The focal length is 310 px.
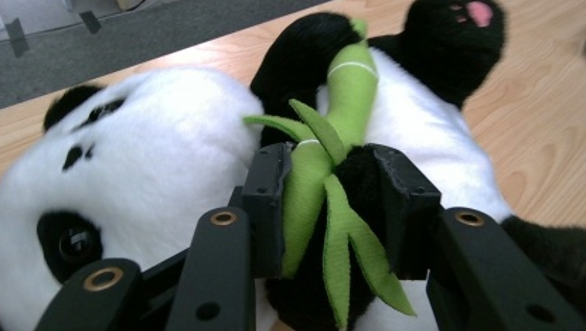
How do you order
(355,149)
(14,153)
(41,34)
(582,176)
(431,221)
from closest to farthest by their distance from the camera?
1. (431,221)
2. (355,149)
3. (14,153)
4. (582,176)
5. (41,34)

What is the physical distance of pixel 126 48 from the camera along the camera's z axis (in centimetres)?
117.9

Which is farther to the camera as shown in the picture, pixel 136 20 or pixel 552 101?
pixel 136 20

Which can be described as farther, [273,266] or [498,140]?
[498,140]

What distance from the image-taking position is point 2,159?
20.0 cm

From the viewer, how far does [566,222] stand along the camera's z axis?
0.714 feet

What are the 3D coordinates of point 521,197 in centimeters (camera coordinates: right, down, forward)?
(17.0, 2.4, 22.5)

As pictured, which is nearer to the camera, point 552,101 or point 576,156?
point 576,156

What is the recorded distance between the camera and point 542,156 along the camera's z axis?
9.74 inches

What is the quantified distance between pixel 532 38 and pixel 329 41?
338 millimetres

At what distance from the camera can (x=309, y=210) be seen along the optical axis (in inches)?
3.56

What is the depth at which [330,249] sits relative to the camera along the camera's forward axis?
82mm

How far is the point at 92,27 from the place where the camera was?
3.997ft

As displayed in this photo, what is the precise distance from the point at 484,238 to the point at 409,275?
0.92 inches

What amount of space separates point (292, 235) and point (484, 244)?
0.158 ft

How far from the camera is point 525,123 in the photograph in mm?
265

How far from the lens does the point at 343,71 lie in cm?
12.0

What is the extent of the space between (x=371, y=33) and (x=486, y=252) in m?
0.295

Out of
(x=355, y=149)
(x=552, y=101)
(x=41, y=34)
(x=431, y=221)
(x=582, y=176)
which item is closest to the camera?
(x=431, y=221)

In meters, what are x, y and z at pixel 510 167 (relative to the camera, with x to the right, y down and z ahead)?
(0.171, 0.002, 0.239)

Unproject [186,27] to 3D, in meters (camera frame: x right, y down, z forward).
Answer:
(-0.444, -0.575, 1.278)

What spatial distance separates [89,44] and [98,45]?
0.031 m

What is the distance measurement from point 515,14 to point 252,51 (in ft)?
1.038
